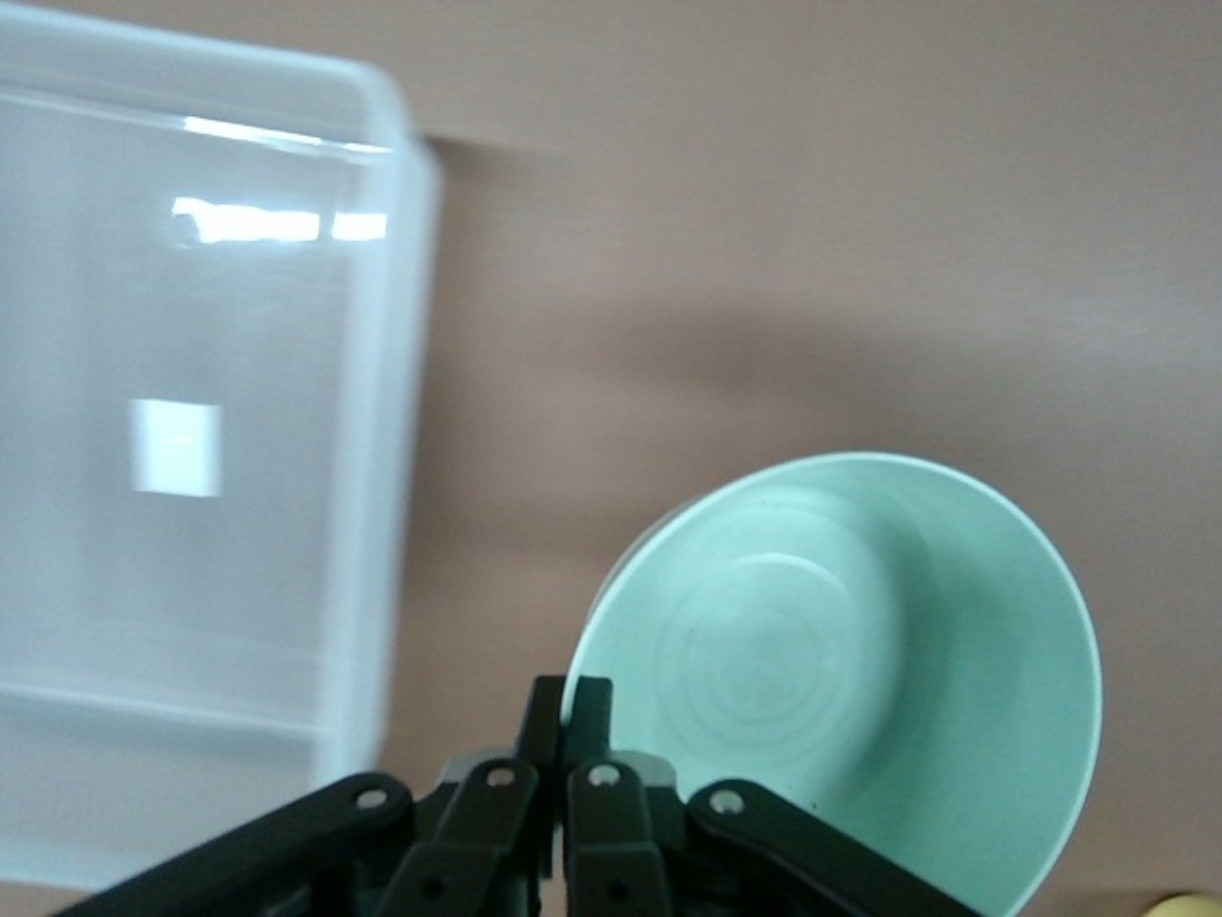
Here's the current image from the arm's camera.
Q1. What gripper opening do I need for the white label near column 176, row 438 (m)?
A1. 0.043 meters.

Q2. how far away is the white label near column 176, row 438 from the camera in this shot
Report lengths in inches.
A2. 14.0 inches.

